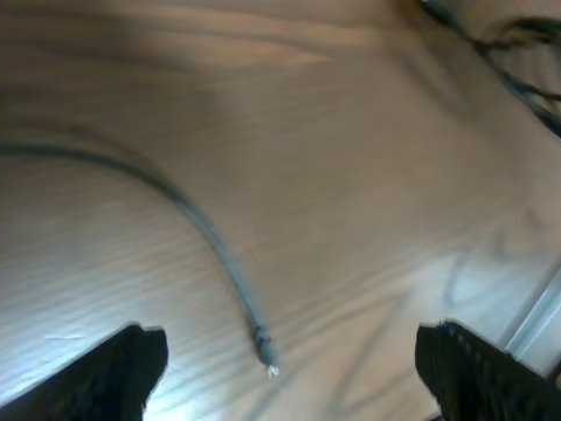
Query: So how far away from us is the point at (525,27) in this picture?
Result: 40.3 centimetres
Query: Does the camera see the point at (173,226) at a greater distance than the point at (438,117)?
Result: no
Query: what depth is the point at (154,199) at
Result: 19.0 centimetres
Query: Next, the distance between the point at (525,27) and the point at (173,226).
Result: 43.6 centimetres
